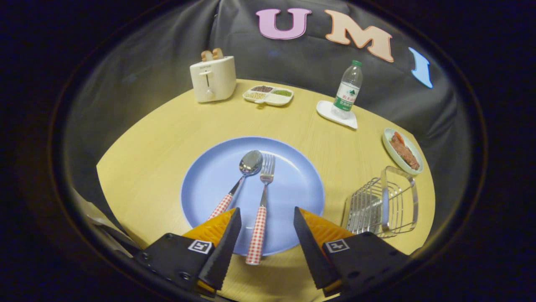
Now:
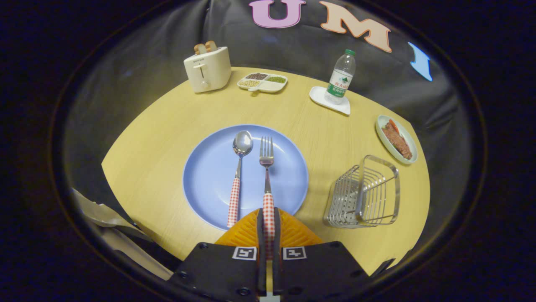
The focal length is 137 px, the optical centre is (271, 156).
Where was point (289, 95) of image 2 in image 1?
[295, 109]
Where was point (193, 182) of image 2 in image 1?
[192, 194]
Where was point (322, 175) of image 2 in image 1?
[335, 190]
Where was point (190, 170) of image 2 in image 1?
[191, 181]
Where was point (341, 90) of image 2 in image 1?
[349, 104]
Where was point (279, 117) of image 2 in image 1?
[288, 130]
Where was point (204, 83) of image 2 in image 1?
[209, 92]
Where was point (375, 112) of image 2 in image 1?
[381, 126]
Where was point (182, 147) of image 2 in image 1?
[183, 157]
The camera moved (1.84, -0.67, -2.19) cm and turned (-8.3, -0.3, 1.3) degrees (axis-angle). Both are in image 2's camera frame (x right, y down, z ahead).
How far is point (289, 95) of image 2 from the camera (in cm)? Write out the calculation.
Match in image 1: (295, 109)
Lens distortion: too large to triangulate
Estimated depth: about 39.0 cm
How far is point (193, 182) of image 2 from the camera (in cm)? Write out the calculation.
Match in image 1: (192, 194)
Lens distortion: too large to triangulate
Estimated depth: about 21.1 cm
